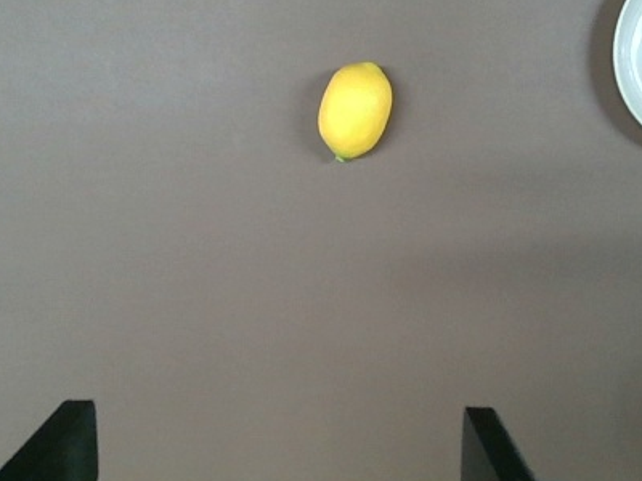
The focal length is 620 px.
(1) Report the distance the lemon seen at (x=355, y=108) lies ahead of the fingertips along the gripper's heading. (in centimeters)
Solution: Still 38cm.
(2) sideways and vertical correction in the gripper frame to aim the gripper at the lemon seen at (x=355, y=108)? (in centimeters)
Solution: Aligning the claw with the lemon seen at (x=355, y=108) in the gripper's own frame takes 4cm right and 11cm up.
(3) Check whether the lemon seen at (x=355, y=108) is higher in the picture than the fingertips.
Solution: Yes.
